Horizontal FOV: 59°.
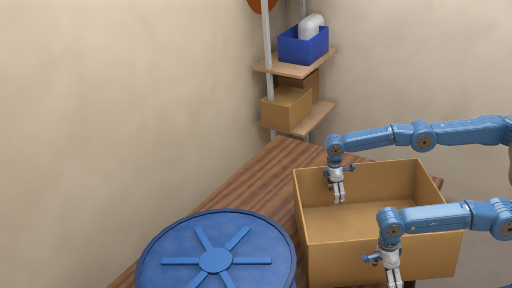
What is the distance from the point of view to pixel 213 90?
8.595ft

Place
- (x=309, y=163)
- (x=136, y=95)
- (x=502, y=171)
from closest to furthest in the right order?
(x=136, y=95)
(x=309, y=163)
(x=502, y=171)

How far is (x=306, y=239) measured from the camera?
1521 mm

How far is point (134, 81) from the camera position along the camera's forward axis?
2.108m

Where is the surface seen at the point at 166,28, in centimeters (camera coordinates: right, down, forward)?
(-43.2, -55.8, 219.6)

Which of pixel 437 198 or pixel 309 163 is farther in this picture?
pixel 309 163

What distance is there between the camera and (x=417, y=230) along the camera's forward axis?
4.183 feet

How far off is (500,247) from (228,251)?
1.956m

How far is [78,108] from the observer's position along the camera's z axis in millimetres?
1889

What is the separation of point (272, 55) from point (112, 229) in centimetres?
148.2

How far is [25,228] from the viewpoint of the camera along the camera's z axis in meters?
1.817

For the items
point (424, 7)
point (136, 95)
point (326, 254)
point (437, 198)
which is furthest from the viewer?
point (424, 7)

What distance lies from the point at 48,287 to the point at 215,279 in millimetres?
970

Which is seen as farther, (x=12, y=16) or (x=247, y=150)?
(x=247, y=150)

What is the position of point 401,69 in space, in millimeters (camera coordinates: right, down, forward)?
(899, -460, 2807)

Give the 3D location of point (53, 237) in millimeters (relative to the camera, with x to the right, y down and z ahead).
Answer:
(-864, 399, 1939)

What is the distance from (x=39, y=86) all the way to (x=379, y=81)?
2026mm

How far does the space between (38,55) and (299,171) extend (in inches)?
43.19

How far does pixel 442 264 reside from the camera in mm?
1573

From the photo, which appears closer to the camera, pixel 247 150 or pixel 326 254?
pixel 326 254

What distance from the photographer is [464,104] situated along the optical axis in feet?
8.831

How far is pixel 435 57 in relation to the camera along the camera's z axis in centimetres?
265.4

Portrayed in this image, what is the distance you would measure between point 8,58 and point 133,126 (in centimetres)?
67.4
